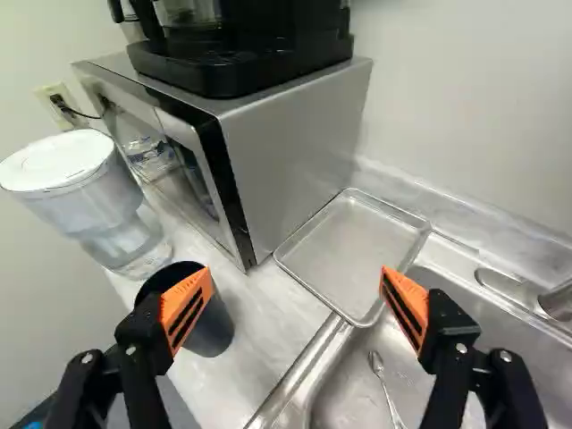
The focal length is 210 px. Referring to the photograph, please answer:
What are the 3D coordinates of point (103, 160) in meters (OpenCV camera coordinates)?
(-0.260, -0.086, 0.284)

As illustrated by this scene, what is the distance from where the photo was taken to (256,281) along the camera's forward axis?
439 millimetres

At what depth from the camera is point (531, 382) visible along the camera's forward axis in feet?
0.282

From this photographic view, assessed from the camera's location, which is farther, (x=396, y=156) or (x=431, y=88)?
(x=396, y=156)

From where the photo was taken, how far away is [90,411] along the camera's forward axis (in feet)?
0.276

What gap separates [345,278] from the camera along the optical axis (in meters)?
0.443

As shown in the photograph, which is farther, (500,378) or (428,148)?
(428,148)

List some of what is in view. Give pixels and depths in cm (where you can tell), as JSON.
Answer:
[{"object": "microwave", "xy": [295, 160], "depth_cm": 35.6}, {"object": "dark cup", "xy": [214, 329], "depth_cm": 29.3}, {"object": "water pitcher", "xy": [80, 201]}, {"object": "kitchen counter", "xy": [254, 349], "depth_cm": 35.5}, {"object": "metal tray", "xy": [353, 250], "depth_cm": 49.2}]

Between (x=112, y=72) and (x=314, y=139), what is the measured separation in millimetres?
357

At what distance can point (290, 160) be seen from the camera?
0.345 meters

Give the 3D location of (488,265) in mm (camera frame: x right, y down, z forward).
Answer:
(423, 93, 457)

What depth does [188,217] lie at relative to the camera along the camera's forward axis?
0.551 meters

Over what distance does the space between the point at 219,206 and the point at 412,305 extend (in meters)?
0.245

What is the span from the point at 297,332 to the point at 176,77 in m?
0.419

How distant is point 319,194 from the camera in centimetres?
49.2

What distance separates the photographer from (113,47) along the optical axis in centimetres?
52.5

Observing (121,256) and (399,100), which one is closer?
(121,256)

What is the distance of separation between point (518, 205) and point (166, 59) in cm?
65.4
